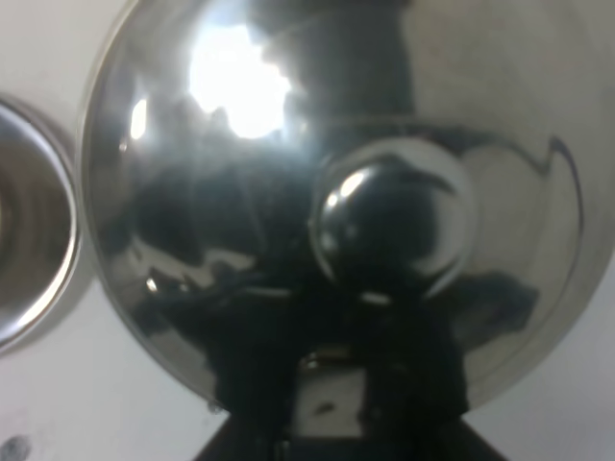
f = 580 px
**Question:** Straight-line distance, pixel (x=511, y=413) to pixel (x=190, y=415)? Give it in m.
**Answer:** 0.144

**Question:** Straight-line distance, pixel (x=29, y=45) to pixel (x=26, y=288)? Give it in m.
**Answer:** 0.085

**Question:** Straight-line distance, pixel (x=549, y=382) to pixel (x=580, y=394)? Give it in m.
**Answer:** 0.019

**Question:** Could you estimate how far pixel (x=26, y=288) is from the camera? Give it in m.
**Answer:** 0.201

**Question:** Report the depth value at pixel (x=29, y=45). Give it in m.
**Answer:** 0.206

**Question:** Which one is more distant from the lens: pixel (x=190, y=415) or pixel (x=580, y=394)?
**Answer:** pixel (x=580, y=394)

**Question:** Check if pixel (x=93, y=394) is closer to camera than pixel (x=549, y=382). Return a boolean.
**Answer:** true

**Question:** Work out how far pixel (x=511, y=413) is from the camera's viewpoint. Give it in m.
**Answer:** 0.265

